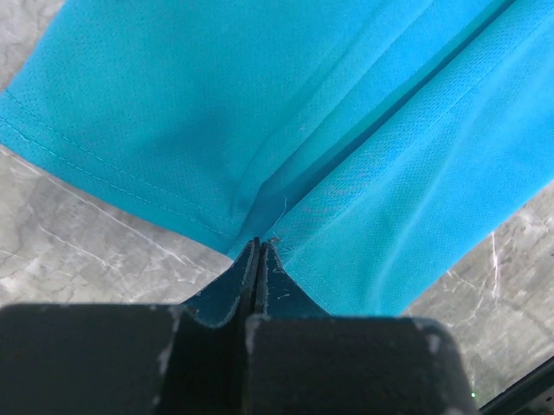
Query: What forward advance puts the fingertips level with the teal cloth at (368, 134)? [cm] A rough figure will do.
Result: 5 cm
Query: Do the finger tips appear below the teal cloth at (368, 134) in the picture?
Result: Yes
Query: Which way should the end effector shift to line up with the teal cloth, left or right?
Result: Right
